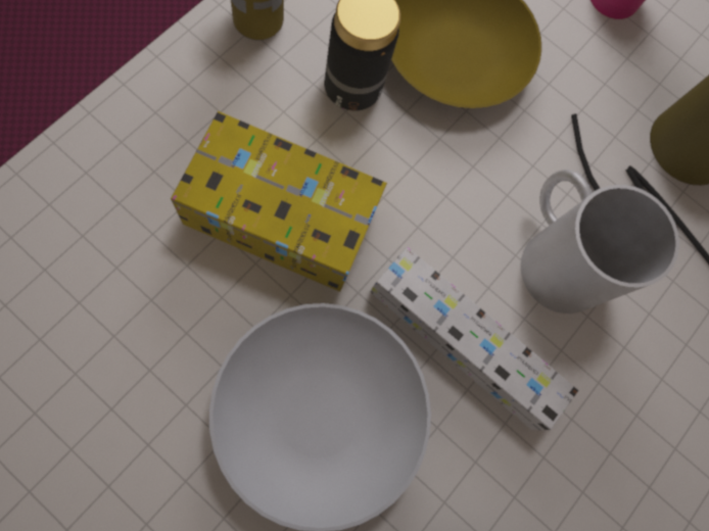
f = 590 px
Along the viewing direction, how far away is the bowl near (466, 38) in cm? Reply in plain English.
The range from the camera to the bowl near (466, 38) is 64 cm.
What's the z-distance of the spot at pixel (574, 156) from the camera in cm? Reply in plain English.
The spot at pixel (574, 156) lies at roughly 62 cm from the camera.
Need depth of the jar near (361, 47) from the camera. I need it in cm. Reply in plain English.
From where the picture was taken, the jar near (361, 47) is about 50 cm away.
